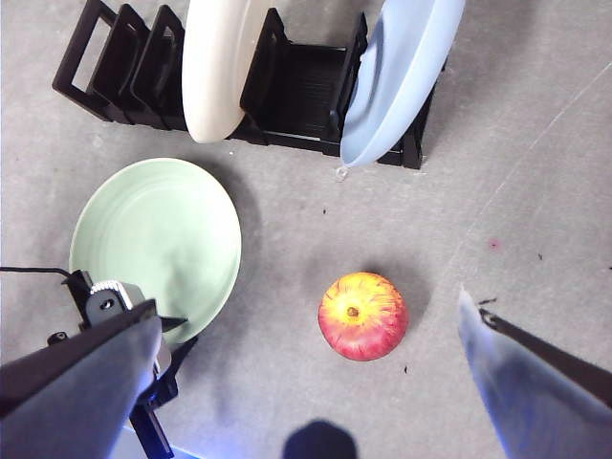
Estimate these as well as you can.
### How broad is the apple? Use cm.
Probably around 6.9 cm.

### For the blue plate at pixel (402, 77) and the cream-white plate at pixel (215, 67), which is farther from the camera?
The cream-white plate is deeper.

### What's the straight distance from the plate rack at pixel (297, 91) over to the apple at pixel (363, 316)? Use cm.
Around 26.1 cm, point to point.

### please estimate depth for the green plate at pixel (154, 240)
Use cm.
Roughly 47.6 cm from the viewpoint.

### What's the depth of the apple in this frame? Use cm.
It's 33.3 cm away.

